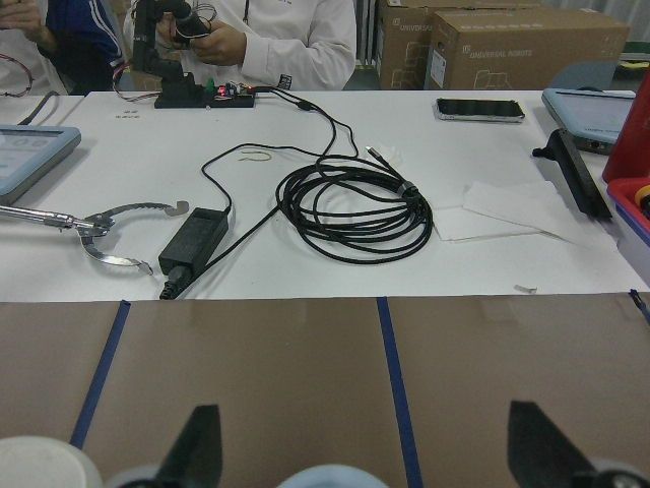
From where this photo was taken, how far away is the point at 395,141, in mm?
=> 838mm
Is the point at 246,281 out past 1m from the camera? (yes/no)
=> no
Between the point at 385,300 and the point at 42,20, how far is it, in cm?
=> 108.5cm
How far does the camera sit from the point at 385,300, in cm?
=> 44.1cm
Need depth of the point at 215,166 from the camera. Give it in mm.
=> 771mm
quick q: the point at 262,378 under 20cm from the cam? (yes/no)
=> no
